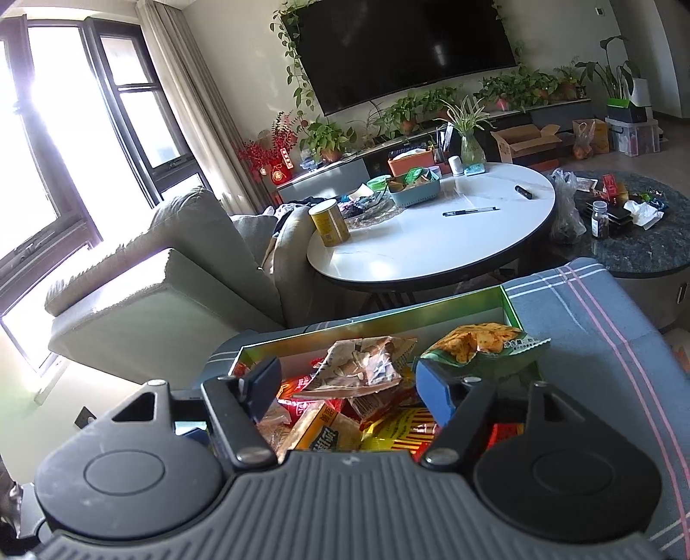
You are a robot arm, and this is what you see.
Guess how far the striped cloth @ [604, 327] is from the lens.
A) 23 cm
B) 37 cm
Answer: A
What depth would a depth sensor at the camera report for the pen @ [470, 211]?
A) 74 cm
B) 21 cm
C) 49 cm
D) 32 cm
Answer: A
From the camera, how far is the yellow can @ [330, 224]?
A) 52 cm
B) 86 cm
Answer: B
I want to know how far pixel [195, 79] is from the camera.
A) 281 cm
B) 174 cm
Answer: B
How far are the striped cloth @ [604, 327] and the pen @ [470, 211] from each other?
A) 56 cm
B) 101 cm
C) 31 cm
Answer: A
